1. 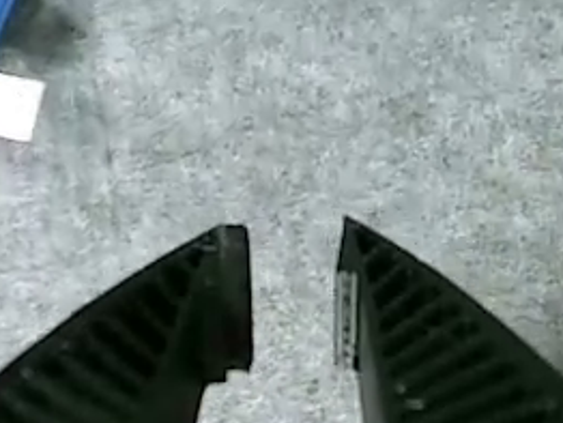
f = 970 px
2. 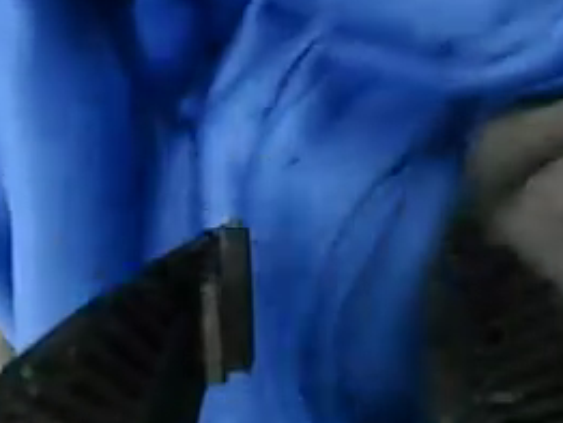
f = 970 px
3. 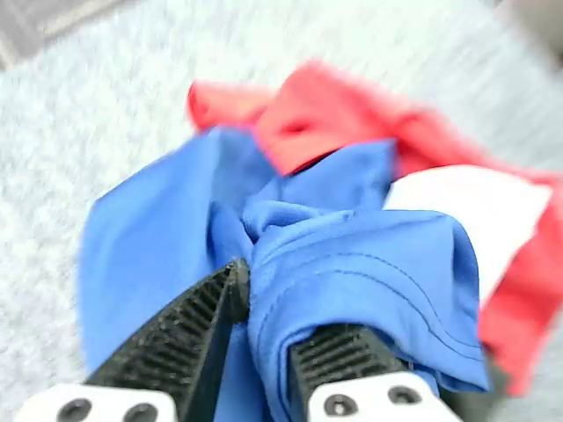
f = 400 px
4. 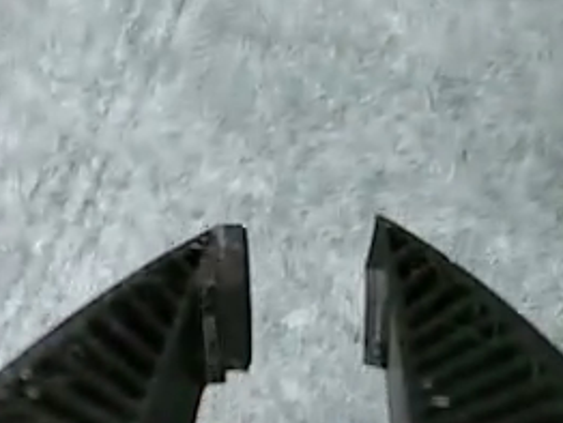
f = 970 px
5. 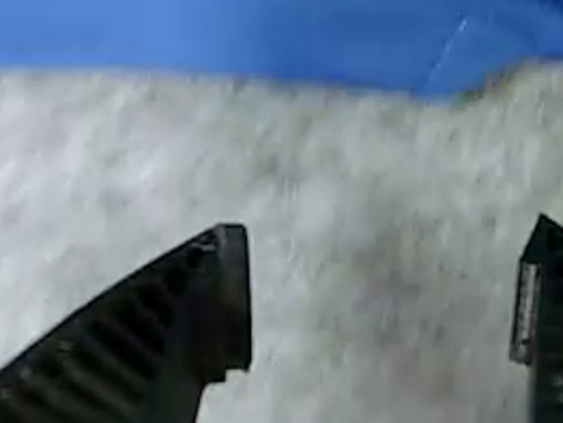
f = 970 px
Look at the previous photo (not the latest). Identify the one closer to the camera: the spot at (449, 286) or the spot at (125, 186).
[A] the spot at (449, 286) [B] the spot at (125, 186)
[A] the spot at (449, 286)
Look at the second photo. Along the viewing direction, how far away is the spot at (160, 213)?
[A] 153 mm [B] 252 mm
[A] 153 mm
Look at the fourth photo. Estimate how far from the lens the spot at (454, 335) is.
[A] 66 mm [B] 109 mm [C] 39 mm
[B] 109 mm
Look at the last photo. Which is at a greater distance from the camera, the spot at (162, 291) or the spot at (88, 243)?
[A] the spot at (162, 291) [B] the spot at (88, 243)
[B] the spot at (88, 243)
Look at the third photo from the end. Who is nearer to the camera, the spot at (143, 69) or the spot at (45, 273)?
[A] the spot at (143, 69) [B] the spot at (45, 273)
[B] the spot at (45, 273)
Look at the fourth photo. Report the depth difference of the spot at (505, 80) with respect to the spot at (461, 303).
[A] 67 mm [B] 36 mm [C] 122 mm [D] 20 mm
[C] 122 mm
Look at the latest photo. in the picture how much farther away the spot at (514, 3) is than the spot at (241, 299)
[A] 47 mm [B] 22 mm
[B] 22 mm
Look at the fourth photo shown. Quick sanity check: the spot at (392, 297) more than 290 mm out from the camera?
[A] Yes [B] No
[B] No
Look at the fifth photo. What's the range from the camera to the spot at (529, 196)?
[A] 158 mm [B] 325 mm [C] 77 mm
[A] 158 mm
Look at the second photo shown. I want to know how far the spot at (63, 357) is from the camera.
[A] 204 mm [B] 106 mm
[B] 106 mm
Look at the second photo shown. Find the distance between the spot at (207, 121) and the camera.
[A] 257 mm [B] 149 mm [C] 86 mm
[B] 149 mm
